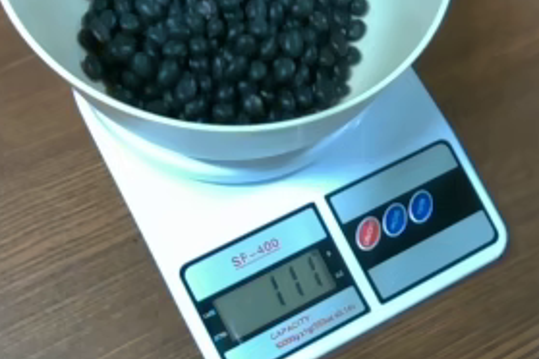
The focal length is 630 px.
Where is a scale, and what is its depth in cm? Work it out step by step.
Position in the image: (306, 240)
Opposite edges: (150, 251), (437, 108)
Size in pixels = √((437 − 150)² + (251 − 108)²) = 321 px
True size ≈ 15.1 cm
Depth = focal length × true size / size in pixels = 630 × 15.1 / 321 = 29.6 cm
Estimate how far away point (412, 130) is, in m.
0.30
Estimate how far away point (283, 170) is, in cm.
27.6
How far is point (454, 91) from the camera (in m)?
0.34
